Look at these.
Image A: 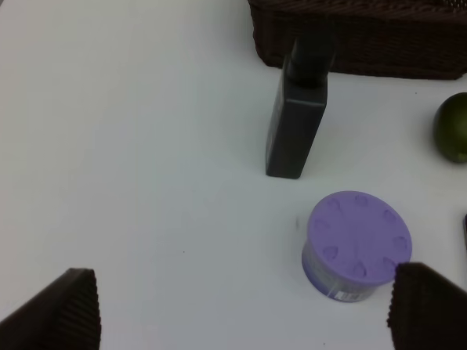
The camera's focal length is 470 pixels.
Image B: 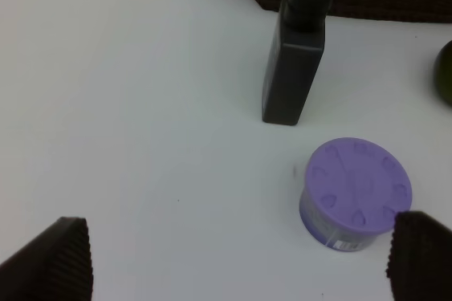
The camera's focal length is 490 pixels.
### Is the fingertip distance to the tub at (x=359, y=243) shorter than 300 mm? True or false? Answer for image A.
true

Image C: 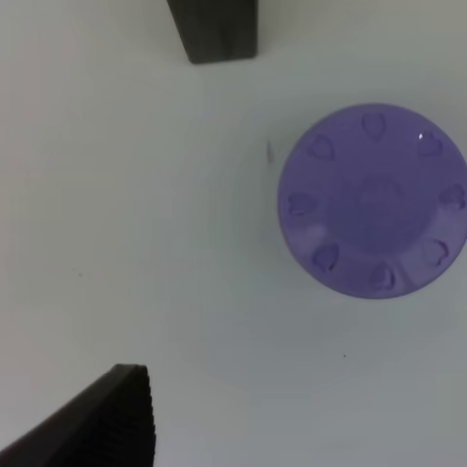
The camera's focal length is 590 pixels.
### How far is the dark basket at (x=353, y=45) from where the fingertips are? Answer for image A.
408 mm

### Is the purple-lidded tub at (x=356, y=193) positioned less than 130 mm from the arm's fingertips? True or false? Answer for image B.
false

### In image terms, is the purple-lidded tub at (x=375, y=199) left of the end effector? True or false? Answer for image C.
false

